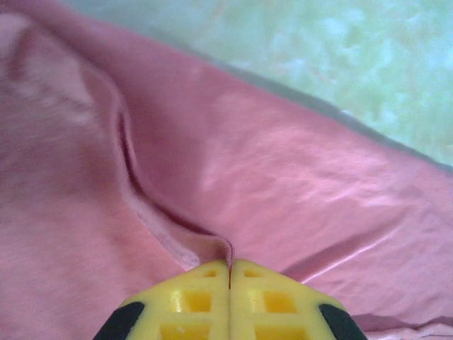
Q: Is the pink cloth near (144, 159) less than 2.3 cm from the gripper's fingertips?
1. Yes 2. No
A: 2
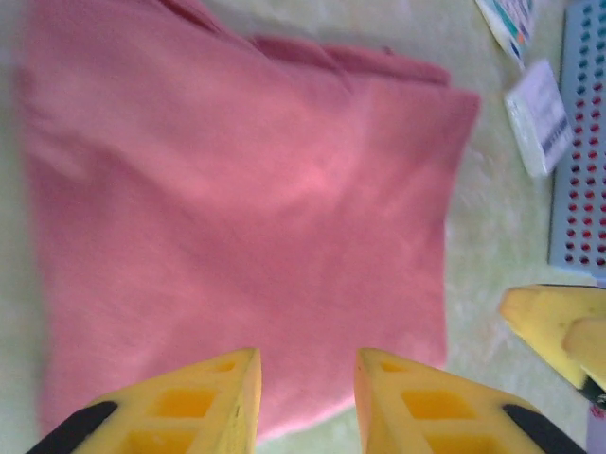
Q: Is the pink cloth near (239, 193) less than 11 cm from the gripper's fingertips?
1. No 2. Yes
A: 2
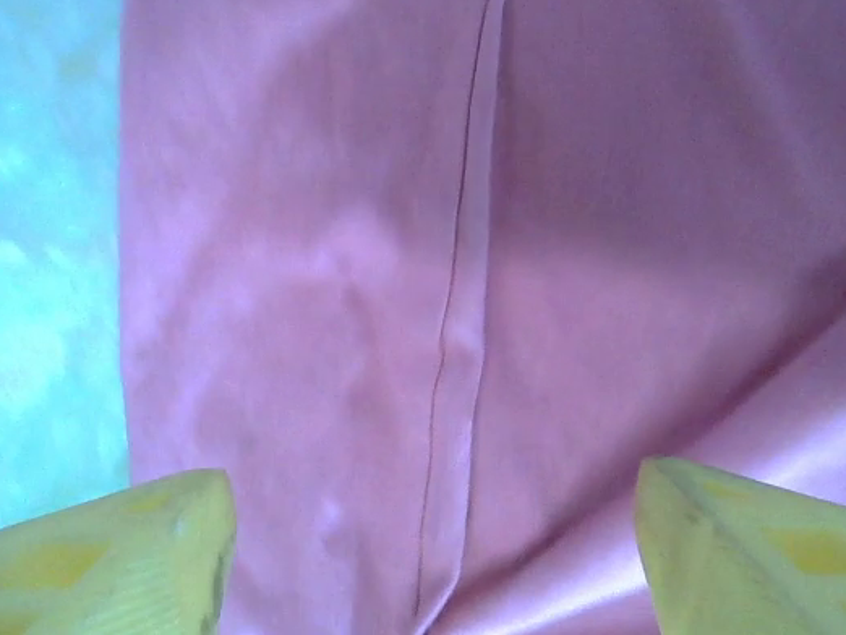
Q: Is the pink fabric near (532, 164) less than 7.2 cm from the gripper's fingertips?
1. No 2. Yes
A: 1
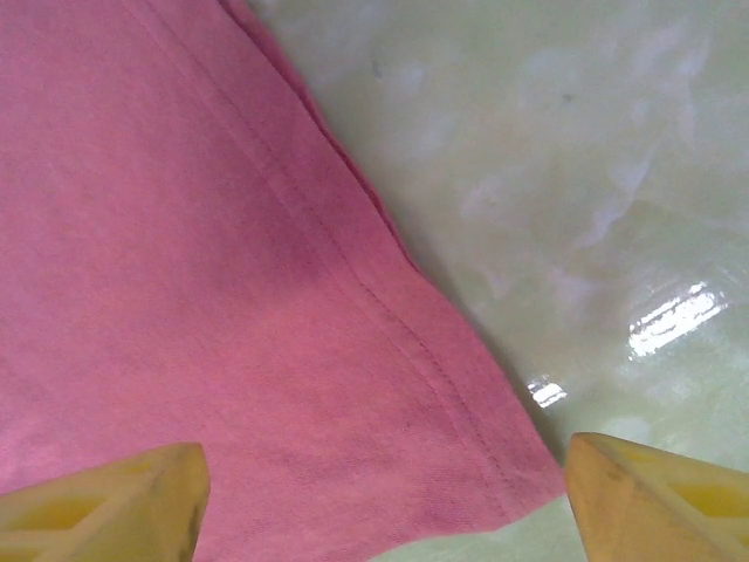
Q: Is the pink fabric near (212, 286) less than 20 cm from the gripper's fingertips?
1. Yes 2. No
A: 1
